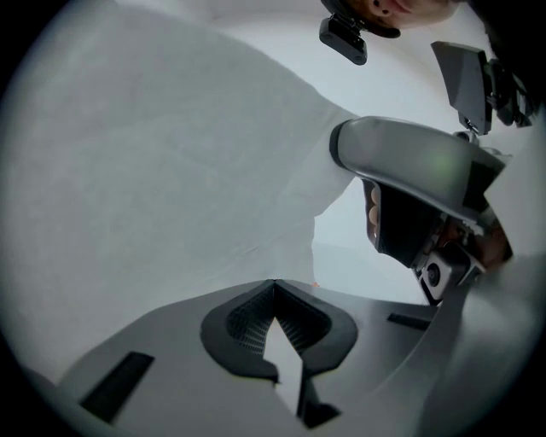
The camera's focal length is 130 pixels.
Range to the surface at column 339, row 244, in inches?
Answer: 18.6 in
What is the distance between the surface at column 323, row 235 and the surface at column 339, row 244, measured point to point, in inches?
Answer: 3.2 in
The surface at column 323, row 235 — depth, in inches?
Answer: 18.5 in
